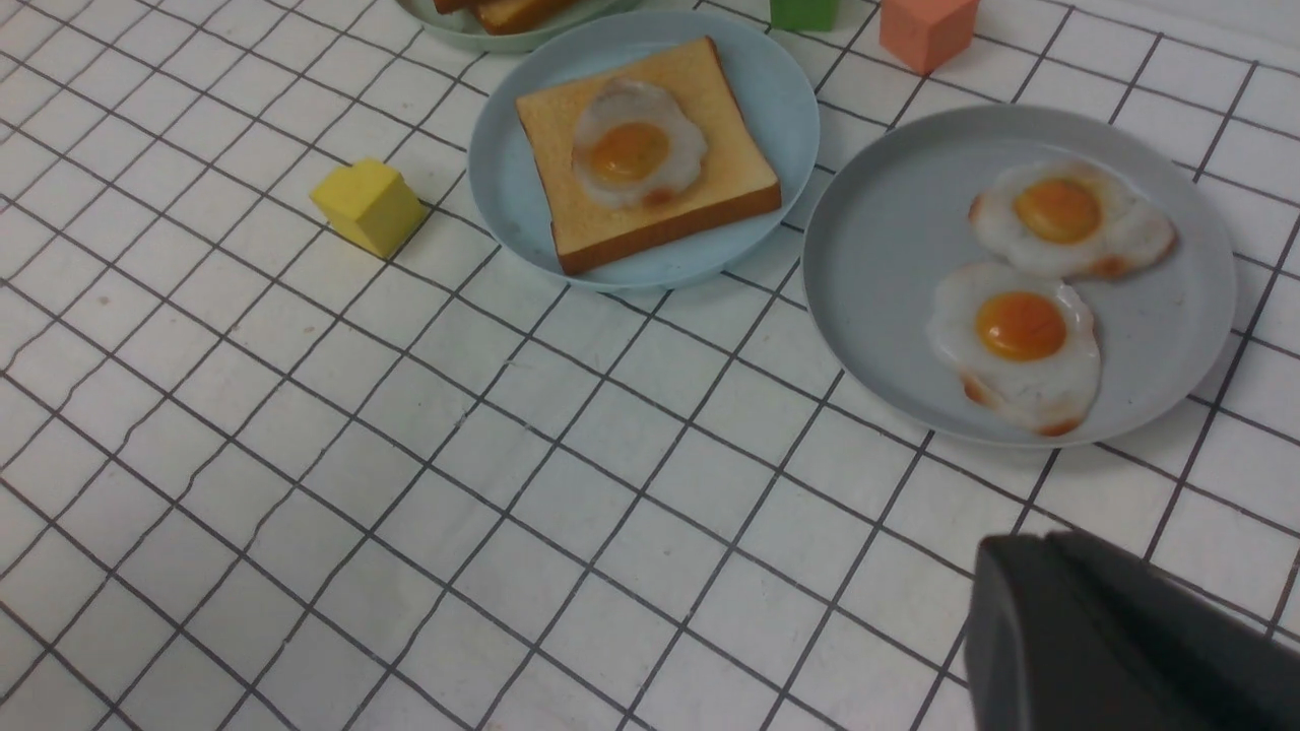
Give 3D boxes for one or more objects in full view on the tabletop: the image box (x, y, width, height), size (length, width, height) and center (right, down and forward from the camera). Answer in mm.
- yellow block: [310, 158, 115, 101]; [39, 37, 35]; [-149, -82, 498] mm
- light blue plate: [468, 11, 352, 279]; [179, 178, 16]; [-3, -121, 504] mm

